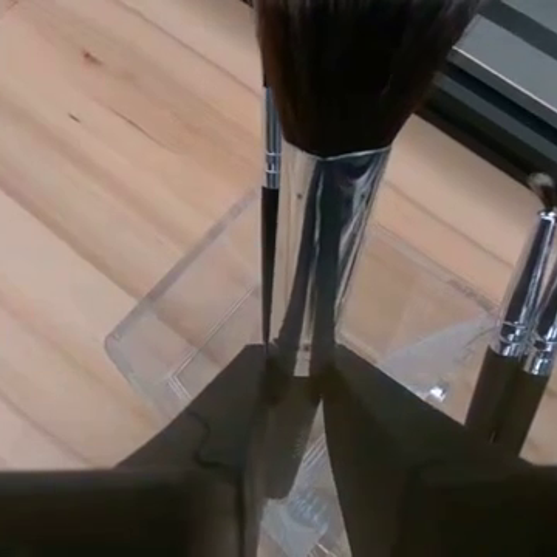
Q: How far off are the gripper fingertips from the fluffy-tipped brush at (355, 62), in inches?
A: The straight-line distance between the gripper tips and the fluffy-tipped brush at (355, 62) is 2.6 inches.
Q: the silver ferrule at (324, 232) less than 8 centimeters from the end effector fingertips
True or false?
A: True.
